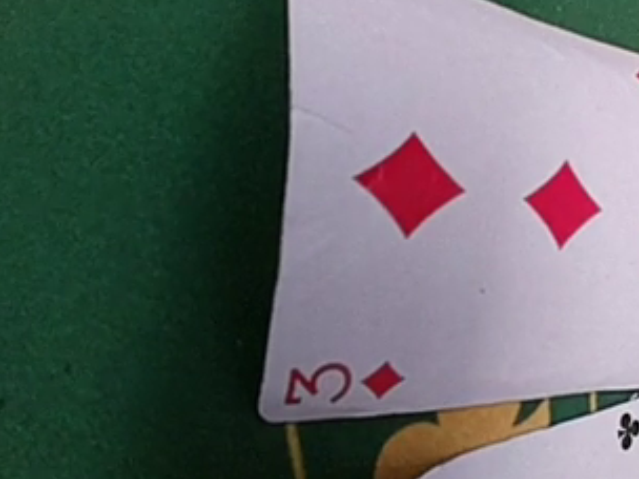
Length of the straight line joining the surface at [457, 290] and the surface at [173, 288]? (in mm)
37 mm.
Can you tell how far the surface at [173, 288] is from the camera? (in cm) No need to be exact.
8 cm.
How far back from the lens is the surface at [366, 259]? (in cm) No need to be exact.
8 cm.
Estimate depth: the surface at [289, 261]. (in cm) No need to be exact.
8 cm.
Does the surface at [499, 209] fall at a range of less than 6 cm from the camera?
No.
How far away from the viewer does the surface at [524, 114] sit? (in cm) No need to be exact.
10 cm.
